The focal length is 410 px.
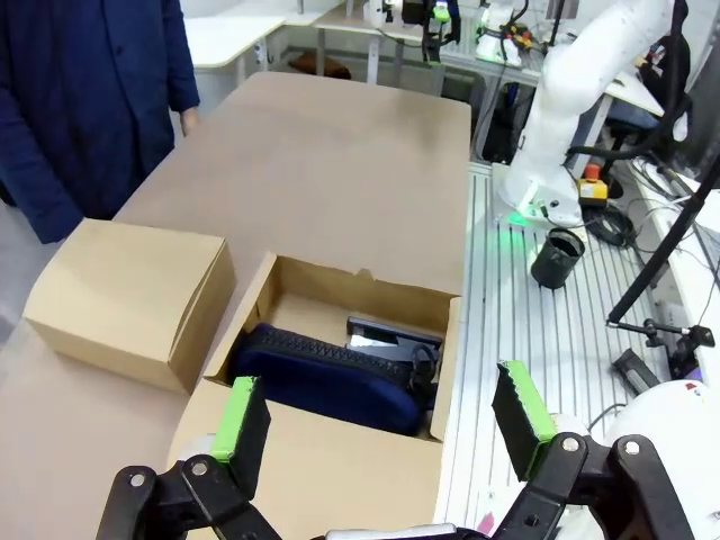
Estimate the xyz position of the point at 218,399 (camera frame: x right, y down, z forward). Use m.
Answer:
(-0.136, 0.119, 0.365)

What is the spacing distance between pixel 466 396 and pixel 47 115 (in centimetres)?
84.2

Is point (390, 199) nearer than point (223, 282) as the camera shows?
No

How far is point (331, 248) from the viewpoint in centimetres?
61.6

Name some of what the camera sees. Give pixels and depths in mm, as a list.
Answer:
- pouch (331,376): 385 mm
- box (339,302): 540 mm
- black cup (557,257): 744 mm
- stapler (393,336): 501 mm

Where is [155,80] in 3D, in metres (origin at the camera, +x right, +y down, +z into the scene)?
(-0.404, -0.387, 0.673)

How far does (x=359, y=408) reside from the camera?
0.39 m

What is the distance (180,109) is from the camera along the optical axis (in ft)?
2.75

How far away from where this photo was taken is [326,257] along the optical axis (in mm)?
602

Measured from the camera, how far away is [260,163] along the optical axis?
74.4 cm

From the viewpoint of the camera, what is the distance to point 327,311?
1.776ft

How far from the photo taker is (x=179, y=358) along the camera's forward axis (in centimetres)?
40.6

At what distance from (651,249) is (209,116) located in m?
1.11

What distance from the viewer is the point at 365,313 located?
539mm

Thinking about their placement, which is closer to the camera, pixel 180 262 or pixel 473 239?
pixel 180 262

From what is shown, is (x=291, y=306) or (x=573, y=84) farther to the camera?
(x=573, y=84)

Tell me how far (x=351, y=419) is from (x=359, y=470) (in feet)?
0.22

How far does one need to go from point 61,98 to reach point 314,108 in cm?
56.5
